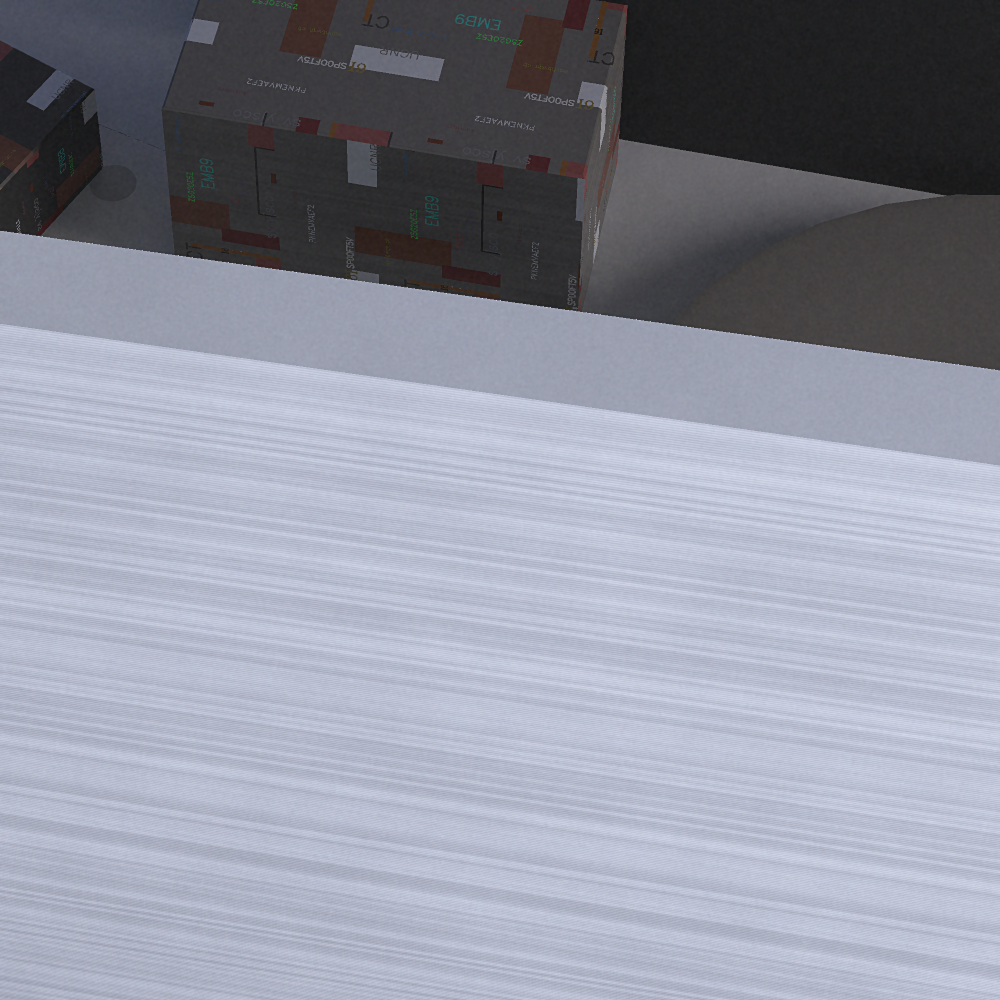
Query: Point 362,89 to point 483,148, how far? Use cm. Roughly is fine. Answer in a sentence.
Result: The straight-line distance between point 362,89 and point 483,148 is 4 centimetres.
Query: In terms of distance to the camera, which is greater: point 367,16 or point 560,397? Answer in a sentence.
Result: Of the two, point 367,16 and point 560,397, the farther is point 367,16.
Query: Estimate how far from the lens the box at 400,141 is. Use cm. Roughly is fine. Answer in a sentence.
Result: The camera is separated from the box at 400,141 by 110 centimetres.
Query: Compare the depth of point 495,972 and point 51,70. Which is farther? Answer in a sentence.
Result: Between point 495,972 and point 51,70, the one lying at greater depth is point 51,70.
